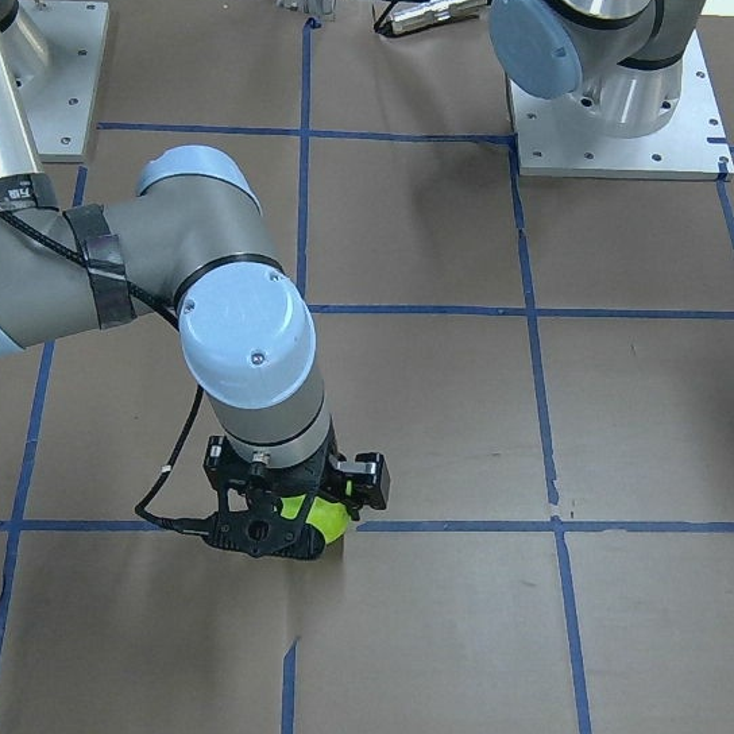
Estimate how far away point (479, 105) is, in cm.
113.4
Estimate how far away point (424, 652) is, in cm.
80.4
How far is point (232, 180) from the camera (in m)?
0.62
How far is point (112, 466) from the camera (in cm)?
87.5
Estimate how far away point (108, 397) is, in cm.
91.0
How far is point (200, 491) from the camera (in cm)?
86.6
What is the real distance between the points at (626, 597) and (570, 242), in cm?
40.0
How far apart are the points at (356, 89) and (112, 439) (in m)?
0.53
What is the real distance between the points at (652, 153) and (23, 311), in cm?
77.7
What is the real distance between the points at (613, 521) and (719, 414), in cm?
17.0
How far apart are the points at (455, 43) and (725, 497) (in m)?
0.64
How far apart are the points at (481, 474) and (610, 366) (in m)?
0.18
